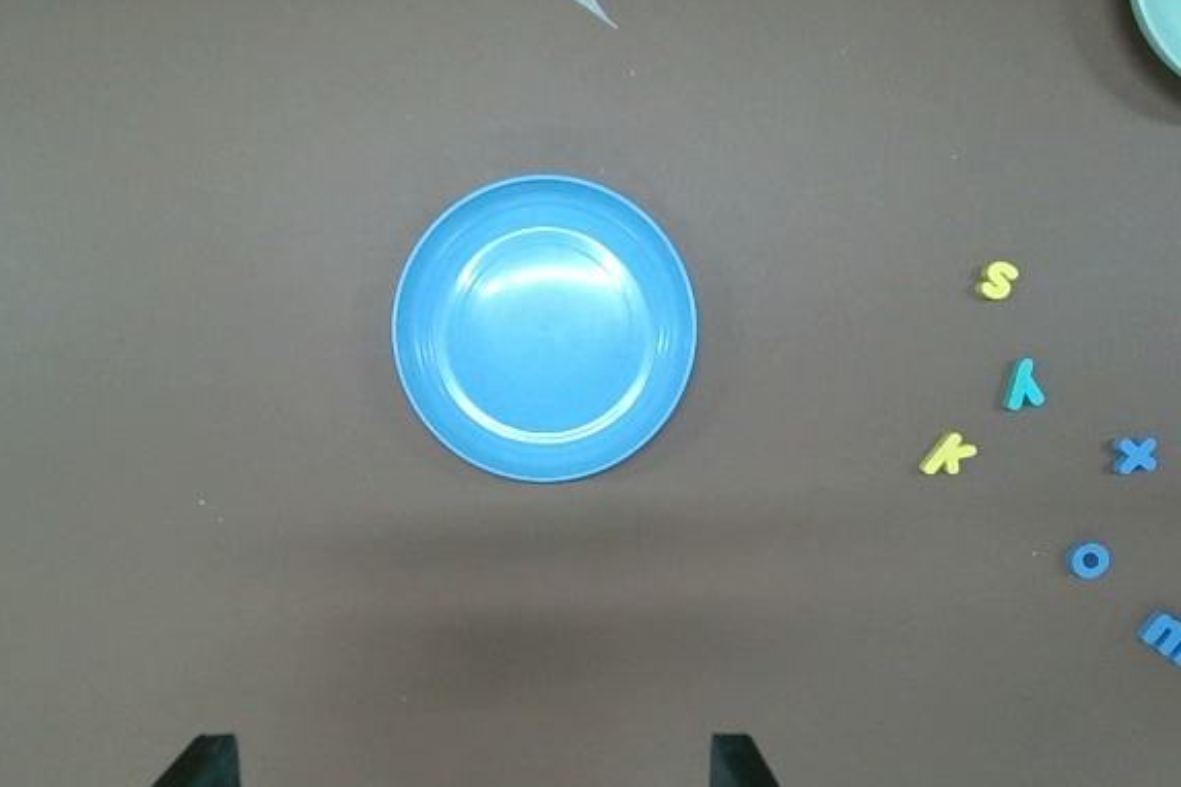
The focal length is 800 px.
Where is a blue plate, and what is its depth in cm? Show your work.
Position in the image: (547, 305)
Endpoints: (436, 220), (652, 436)
Apparent size = √((652 − 436)² + (436 − 220)²) = 305 px
Actual size ≈ 19.8 cm
Distance from the camera = focal length × actual size ÷ apparent size = 800 × 19.8 ÷ 305 = 51.9 cm
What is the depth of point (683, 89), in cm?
51.9
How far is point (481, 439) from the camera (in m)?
0.538
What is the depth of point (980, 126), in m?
0.516
